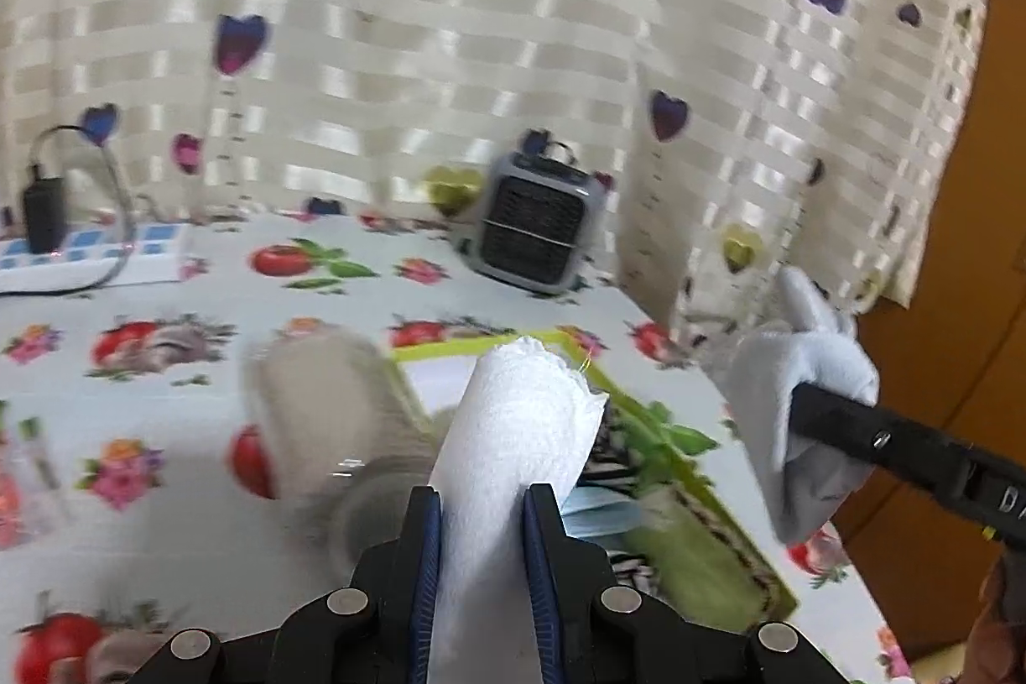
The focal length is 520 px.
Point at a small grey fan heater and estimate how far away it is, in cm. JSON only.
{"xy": [535, 216], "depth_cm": 49.0}
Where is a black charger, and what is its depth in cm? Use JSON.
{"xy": [46, 197], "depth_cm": 33.1}
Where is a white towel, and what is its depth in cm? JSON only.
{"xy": [526, 417], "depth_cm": 13.7}
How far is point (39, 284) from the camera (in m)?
0.350
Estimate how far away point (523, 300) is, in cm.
52.9
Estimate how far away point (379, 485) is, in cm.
22.7
